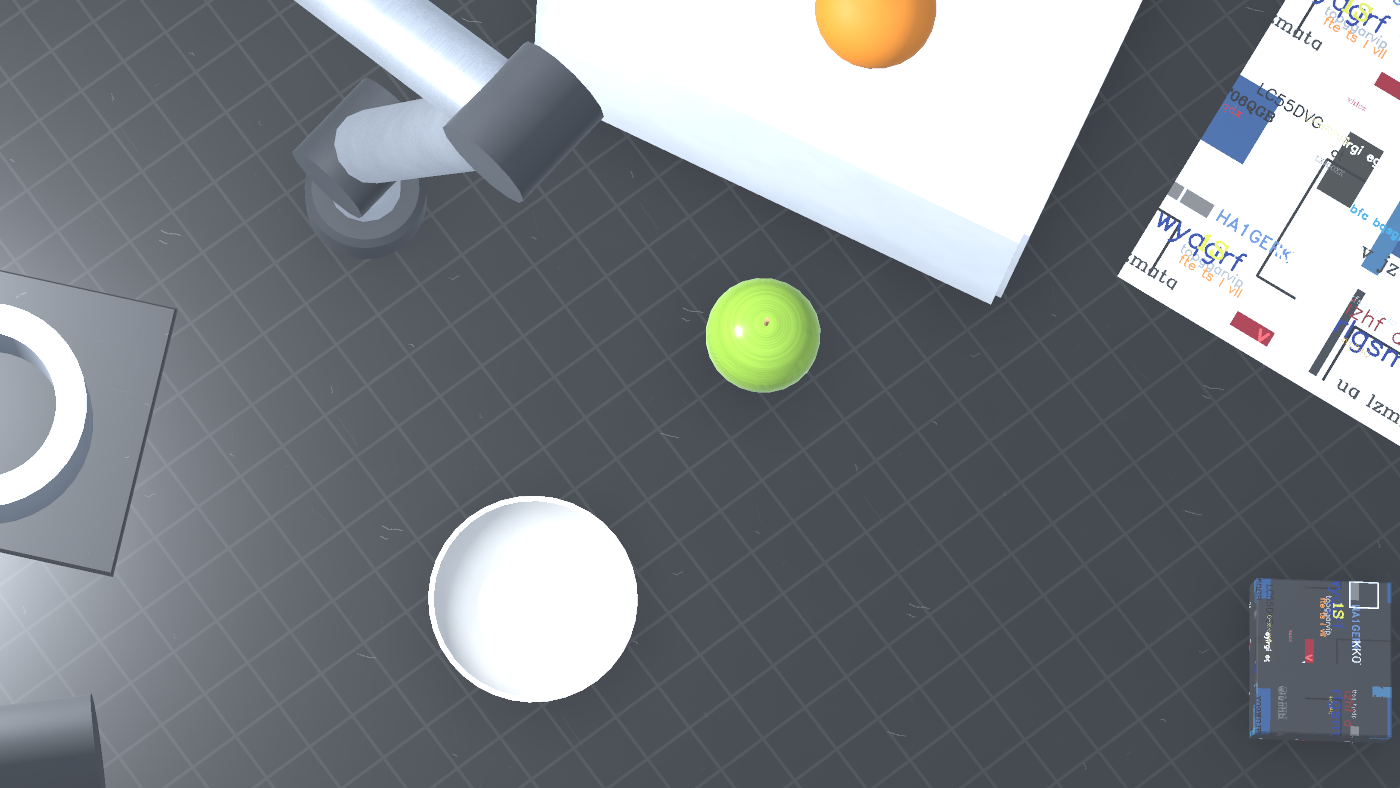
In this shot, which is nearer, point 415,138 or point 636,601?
point 415,138

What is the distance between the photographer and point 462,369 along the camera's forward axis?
2.90 meters

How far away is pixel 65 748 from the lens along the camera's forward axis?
2.22 metres

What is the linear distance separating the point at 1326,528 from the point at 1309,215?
18.5cm

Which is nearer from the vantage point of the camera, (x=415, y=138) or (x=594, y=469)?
(x=415, y=138)

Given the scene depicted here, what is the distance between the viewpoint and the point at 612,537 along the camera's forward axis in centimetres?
284.4

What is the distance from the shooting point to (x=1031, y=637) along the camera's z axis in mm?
2880

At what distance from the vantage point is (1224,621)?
2.89m

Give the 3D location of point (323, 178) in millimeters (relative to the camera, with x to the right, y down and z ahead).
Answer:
(-207, -119, 2781)

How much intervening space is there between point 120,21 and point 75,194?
106 mm

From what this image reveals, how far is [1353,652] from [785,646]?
321mm

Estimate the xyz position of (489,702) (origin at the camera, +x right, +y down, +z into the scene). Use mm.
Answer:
(-119, 174, 2858)

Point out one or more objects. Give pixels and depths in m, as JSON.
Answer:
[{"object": "box", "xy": [1320, 660], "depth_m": 2.856}]

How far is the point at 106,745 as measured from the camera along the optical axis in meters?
2.84

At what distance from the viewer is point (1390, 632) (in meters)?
2.86

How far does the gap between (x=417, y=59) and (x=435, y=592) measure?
1.540 feet

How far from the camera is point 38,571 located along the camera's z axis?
2.86m
